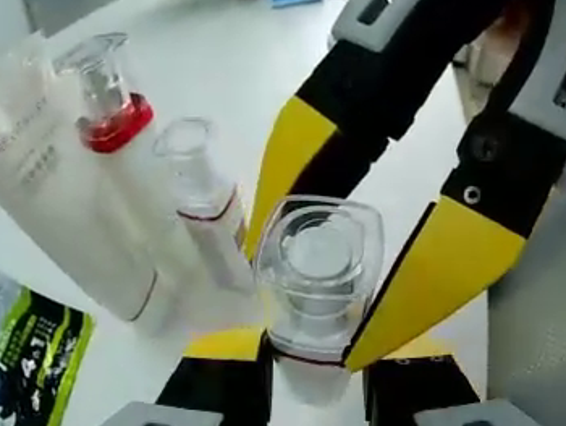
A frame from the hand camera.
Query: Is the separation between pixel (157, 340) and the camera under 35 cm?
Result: yes
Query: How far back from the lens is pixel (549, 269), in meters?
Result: ~0.175 m
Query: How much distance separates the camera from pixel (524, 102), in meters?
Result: ~0.055 m
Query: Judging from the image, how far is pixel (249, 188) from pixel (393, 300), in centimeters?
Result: ~23.4 cm
